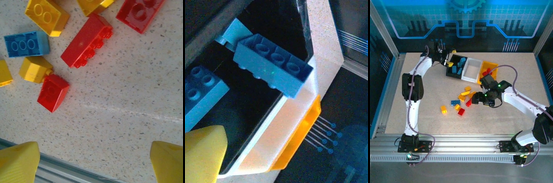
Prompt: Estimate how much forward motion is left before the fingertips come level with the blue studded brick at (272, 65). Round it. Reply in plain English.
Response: To be level with the blue studded brick at (272, 65), the gripper must still advance 7 cm.

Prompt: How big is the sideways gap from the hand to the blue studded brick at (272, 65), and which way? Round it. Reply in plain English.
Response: I need to move sideways to line up with the blue studded brick at (272, 65), and the move is 3 cm to the left.

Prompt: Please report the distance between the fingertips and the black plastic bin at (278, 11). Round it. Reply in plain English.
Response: Measured from the fingertips, the black plastic bin at (278, 11) is 10 cm away.

